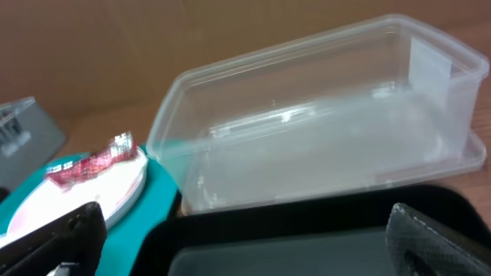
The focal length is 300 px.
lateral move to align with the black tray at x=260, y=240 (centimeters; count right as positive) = +1.4
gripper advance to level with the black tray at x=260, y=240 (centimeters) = 13.4
